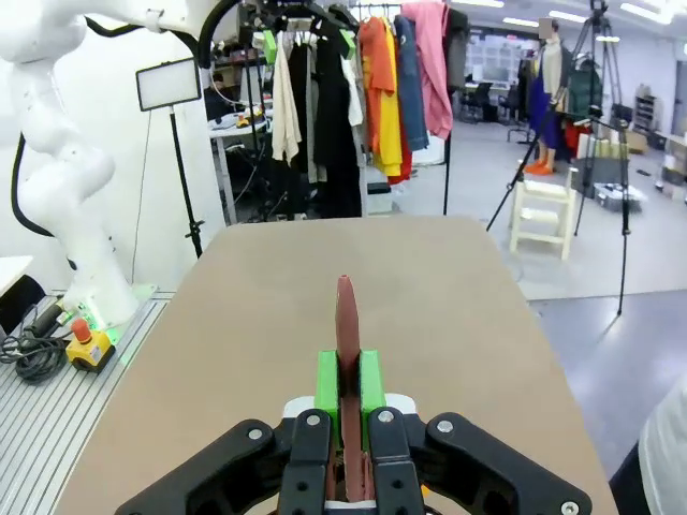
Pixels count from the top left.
Which is more close to camera, point (x=479, y=420) or point (x=560, y=145)?
A. point (x=560, y=145)
B. point (x=479, y=420)
Answer: B
Would you say point (x=495, y=201) lies more than 700 cm from where the camera is?
A. No
B. Yes
Answer: A
Which is farther away in this picture, point (x=88, y=342) or point (x=575, y=437)?
A. point (x=575, y=437)
B. point (x=88, y=342)
Answer: B
